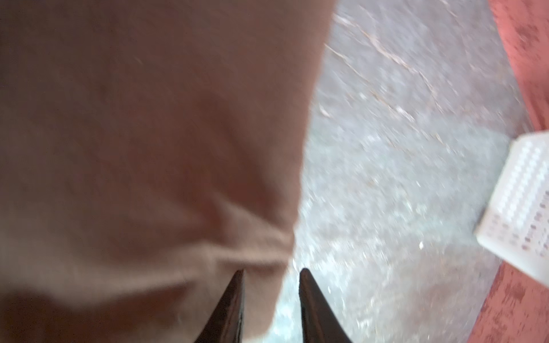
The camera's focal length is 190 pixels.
<question>depth of pixel x=486, y=184
Measure in centimetres.</question>
<answer>34.2</answer>
<question>Would you say pixel x=126, y=34 lies more than 7 centimetres from where the camera is?</question>
<answer>Yes</answer>
<question>Camera-to-pixel x=300, y=29 range? Measure in centimetres.</question>
<answer>12.9</answer>
<question>Please compute the straight-line distance between pixel x=433, y=106 and pixel x=486, y=184. Measure in centimetres.</question>
<answer>25.0</answer>
<question>I want to know how far pixel x=204, y=24 is from the camera. Measure in centimetres.</question>
<answer>10.5</answer>
<question>Compared to pixel x=433, y=106, how much farther from the lens is pixel x=467, y=294? Measure in centimetres.</question>
<answer>20.5</answer>
<question>distance from camera to pixel x=430, y=27? Measure in centimetres.</question>
<answer>18.9</answer>
